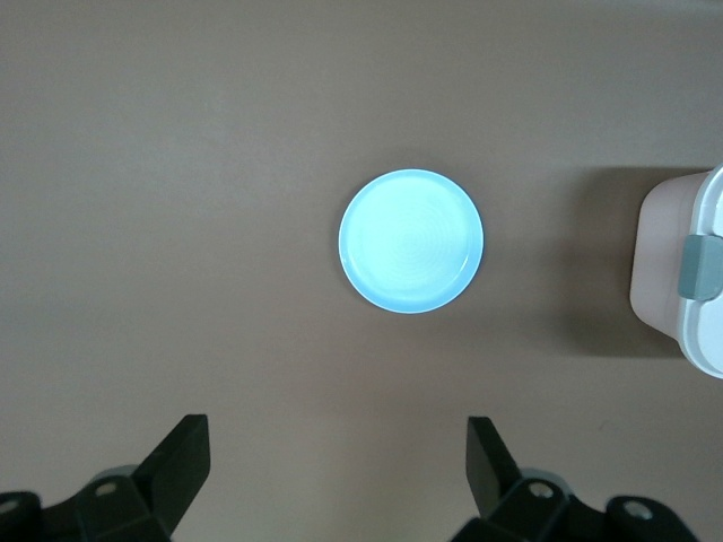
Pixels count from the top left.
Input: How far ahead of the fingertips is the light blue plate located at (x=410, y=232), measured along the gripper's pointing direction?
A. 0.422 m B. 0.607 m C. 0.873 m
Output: A.
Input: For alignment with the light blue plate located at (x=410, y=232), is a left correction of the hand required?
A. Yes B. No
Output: B.
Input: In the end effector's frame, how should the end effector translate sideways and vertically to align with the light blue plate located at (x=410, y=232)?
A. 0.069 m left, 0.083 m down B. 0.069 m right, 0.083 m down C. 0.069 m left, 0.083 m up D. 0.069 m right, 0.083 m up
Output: D.
